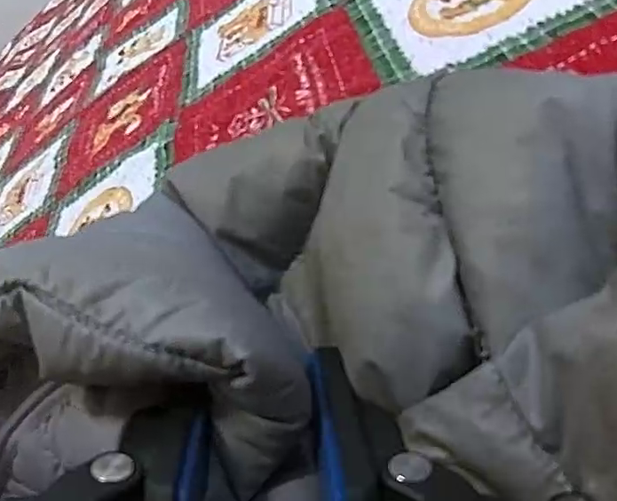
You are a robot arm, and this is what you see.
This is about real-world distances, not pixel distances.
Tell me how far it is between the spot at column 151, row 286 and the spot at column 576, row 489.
roughly 8.6 centimetres
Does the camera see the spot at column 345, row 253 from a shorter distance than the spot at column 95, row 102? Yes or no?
yes
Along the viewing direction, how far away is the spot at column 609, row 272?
Its depth is about 9.0 centimetres.
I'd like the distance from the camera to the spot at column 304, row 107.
It's roughly 19.1 centimetres from the lens.
